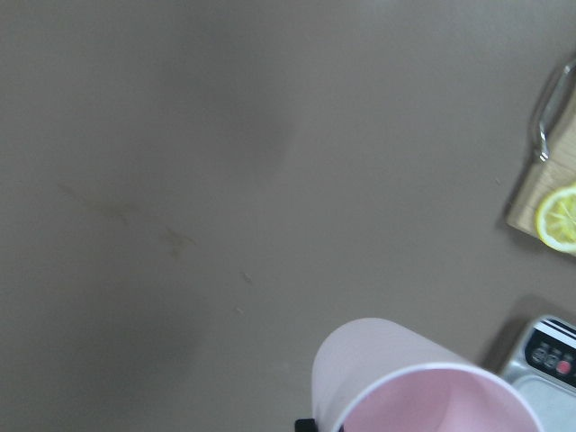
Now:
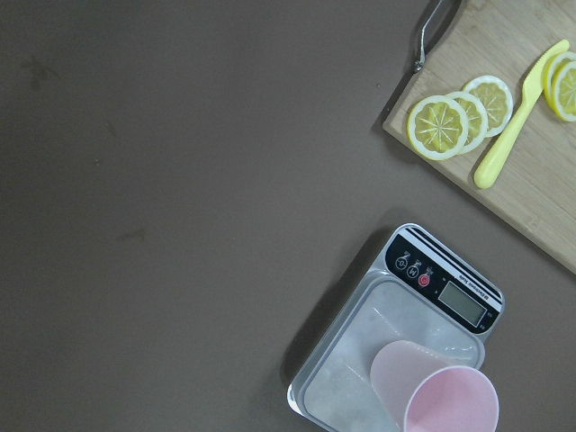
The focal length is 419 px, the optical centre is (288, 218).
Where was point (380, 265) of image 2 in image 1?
[519, 362]
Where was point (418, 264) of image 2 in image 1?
[557, 352]
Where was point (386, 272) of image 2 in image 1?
[526, 367]
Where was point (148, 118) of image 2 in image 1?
[280, 262]
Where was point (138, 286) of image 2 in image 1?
[291, 413]
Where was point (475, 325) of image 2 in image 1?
out of view
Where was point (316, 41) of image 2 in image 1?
[431, 152]
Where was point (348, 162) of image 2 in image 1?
[475, 262]
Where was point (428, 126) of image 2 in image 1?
[559, 219]
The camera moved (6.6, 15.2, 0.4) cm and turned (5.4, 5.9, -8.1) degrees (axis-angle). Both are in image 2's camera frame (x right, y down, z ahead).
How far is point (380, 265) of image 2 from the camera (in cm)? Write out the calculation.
Match in image 1: (519, 362)
Lens distortion: small
With the camera's turn undone = (519, 362) rotated by (-5.4, -5.9, 8.1) degrees = (449, 428)
Disparity in y = 428 − 265 = 163 px
Pixels from centre = 428 − 218 = 210 px
Depth = (focal length × move down − pixels from centre × move ahead) ÷ disparity = (419 × 15.2 − 210 × 0.4) ÷ 163 = (6368.8 − 84) ÷ 163 = 6284.8 ÷ 163 = 38.6 cm
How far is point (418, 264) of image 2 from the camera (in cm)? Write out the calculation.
Match in image 1: (557, 352)
Lens distortion: small
With the camera's turn undone = (557, 352) rotated by (-5.4, -5.9, 8.1) degrees = (485, 421)
Disparity in y = 421 − 264 = 157 px
Pixels from centre = 421 − 218 = 203 px
Depth = (focal length × move down − pixels from centre × move ahead) ÷ disparity = (419 × 15.2 − 203 × 0.4) ÷ 157 = (6368.8 − 81.2) ÷ 157 = 6287.6 ÷ 157 = 40.0 cm
